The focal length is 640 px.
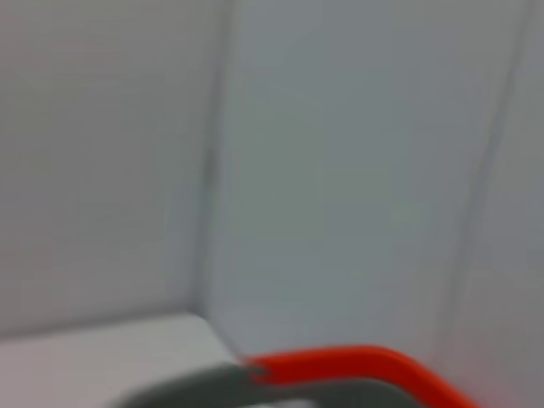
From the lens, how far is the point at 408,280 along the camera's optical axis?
0.575m

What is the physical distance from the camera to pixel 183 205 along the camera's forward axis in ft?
2.576

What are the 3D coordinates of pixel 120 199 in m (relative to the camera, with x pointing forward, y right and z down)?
(0.740, -0.176, -0.006)

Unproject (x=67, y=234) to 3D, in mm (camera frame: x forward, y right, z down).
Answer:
(725, -232, 34)

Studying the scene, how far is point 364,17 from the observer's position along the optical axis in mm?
576

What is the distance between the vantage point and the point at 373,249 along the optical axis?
2.006ft

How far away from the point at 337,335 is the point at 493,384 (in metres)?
0.194

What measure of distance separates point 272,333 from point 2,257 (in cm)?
31.7

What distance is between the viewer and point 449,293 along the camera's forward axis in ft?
1.758

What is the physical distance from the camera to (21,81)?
640 millimetres

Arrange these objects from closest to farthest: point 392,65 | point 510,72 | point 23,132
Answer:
point 510,72
point 392,65
point 23,132

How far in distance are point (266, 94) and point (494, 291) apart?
0.326 metres

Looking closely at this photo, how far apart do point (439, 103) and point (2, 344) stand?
0.560m

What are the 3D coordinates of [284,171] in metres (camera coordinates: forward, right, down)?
(0.701, 0.013, -0.035)

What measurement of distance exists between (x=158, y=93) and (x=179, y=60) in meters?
0.044

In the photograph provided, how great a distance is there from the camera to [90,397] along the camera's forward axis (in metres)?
0.708

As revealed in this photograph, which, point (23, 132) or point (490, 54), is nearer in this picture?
point (490, 54)

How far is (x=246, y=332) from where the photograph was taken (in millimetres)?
818

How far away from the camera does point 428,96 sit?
0.537 metres

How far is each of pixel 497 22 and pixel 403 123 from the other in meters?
0.117

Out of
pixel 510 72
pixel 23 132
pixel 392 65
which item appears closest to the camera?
pixel 510 72

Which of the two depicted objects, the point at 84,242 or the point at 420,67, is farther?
the point at 84,242

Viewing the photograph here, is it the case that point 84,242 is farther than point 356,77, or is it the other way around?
point 84,242
